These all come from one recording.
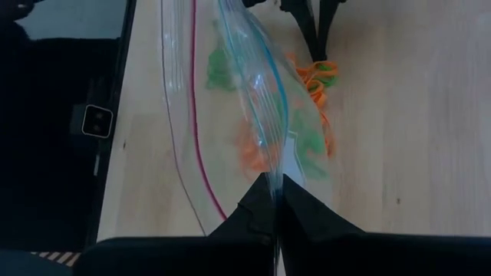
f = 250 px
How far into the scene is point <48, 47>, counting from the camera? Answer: Depth: 462 millimetres.
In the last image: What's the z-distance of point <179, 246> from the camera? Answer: About 35 millimetres from the camera.
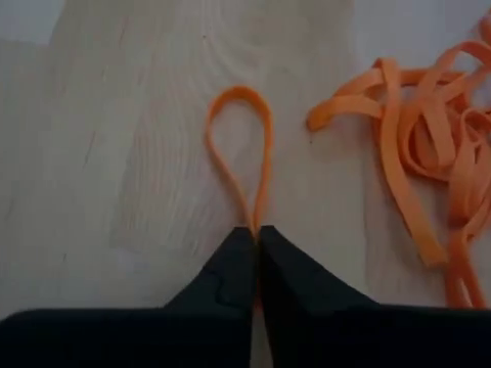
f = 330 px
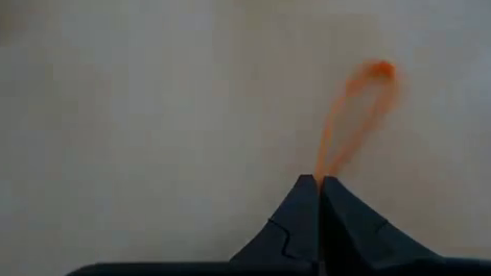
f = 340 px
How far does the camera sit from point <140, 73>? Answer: Depth: 136 millimetres.
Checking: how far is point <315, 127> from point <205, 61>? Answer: Close to 52 millimetres.
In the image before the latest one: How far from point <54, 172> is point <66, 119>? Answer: About 18 millimetres, straight-line.
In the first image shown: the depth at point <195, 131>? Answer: Close to 343 millimetres.
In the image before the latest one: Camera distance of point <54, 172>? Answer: Estimated at 93 millimetres.
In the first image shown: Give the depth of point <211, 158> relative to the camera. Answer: That's 330 millimetres.
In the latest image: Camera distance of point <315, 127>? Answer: The depth is 121 millimetres.
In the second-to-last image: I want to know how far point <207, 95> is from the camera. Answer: Roughly 112 millimetres.
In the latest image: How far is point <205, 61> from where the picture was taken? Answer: Looks like 138 millimetres.
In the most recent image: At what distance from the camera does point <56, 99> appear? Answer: 131 millimetres from the camera.
